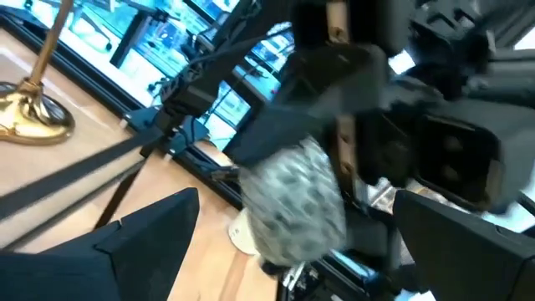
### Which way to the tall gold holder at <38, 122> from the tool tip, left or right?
Left!

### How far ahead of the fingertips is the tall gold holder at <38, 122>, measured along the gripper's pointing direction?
9.3 cm ahead.

